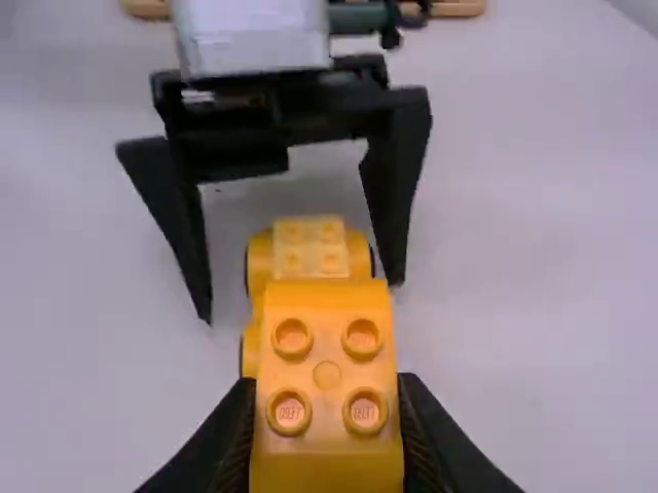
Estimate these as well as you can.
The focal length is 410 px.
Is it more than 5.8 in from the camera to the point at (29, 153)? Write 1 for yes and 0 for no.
1
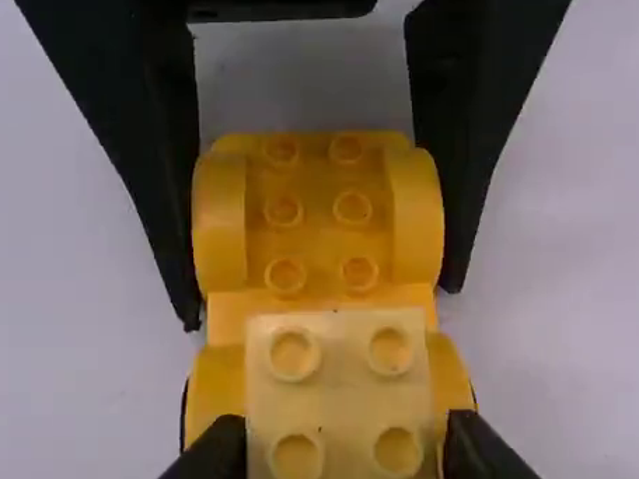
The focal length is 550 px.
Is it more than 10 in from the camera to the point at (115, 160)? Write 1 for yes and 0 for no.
0
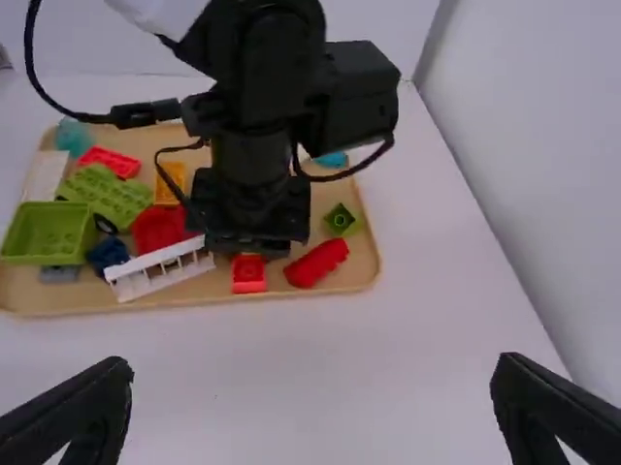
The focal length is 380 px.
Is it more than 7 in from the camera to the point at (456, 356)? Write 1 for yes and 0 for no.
1
